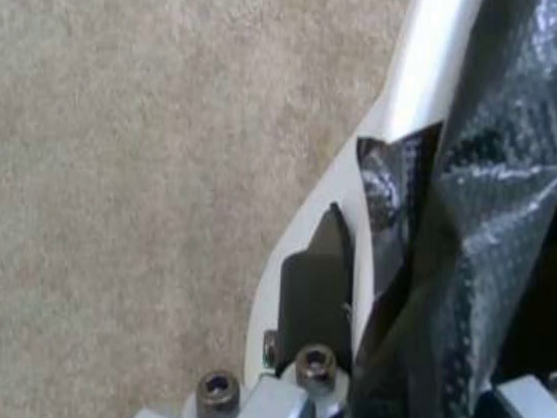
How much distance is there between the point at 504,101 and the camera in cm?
8.2

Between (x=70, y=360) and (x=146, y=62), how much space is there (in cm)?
17.7

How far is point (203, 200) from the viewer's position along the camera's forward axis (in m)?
0.415

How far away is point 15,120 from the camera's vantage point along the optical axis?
1.120 feet

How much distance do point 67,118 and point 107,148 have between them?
0.099 feet

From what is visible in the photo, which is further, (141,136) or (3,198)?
(141,136)

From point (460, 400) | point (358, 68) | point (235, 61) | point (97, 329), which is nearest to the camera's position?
point (460, 400)

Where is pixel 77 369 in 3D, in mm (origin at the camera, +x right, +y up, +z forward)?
(-139, -83, 346)

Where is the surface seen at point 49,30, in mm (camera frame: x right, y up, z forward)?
(-159, 93, 359)

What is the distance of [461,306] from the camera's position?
79 millimetres

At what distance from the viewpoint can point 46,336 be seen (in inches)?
13.29

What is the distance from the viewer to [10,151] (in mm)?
338

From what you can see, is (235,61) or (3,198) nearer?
(3,198)

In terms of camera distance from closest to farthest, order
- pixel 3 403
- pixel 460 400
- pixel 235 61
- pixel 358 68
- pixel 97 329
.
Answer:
1. pixel 460 400
2. pixel 3 403
3. pixel 97 329
4. pixel 235 61
5. pixel 358 68

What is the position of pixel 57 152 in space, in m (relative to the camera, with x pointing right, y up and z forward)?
(-0.153, 0.029, 0.354)

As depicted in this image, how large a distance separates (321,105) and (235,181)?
12.1 cm

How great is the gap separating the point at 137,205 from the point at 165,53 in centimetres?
9.6

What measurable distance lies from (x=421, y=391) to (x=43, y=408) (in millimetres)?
318

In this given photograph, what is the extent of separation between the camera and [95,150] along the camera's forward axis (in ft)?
1.209

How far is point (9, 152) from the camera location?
0.337 m

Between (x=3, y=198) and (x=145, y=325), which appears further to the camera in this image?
(x=145, y=325)

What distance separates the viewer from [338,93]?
516 millimetres

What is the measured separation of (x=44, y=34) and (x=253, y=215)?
0.189 meters
